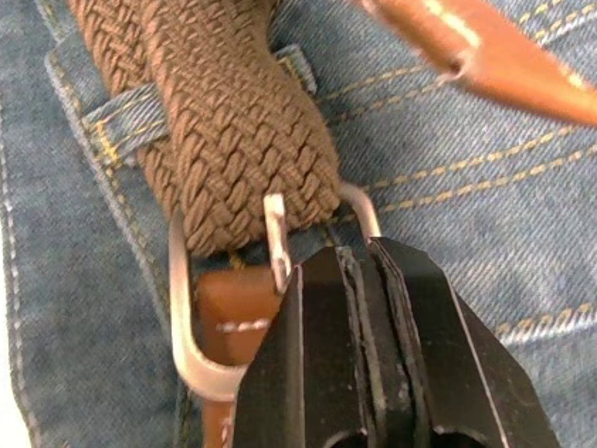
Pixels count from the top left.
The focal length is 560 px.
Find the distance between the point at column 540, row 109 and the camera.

2.6 inches.

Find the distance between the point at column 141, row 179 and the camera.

5.0 inches.

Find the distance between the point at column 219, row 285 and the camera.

4.1 inches.

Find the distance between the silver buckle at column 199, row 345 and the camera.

4.0 inches.

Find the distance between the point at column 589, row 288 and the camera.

4.3 inches.

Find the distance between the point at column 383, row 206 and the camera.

4.8 inches.

